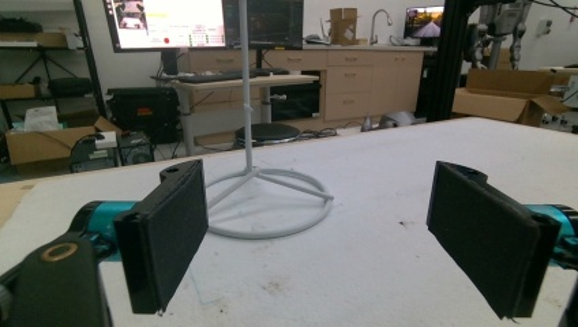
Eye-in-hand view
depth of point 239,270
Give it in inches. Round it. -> Approximately 8 inches
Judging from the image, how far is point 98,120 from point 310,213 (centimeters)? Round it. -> Approximately 259 centimeters
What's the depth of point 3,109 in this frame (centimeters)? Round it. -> Approximately 244 centimeters
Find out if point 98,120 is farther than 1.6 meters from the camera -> Yes
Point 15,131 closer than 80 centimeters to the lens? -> No
